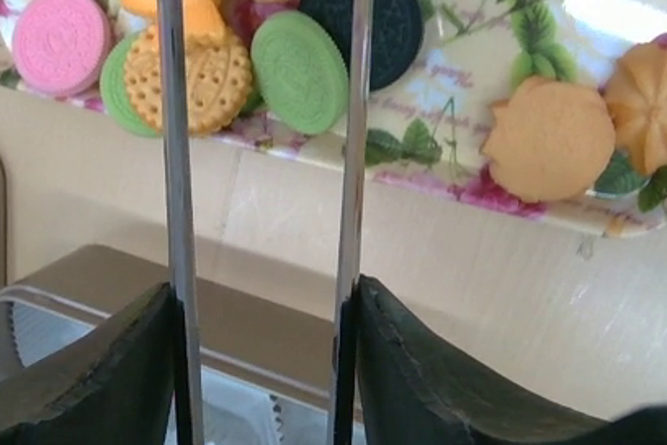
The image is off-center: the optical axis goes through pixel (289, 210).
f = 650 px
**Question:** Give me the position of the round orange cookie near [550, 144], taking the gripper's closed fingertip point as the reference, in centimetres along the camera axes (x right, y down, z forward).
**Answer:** (9.1, -4.1, 6.2)

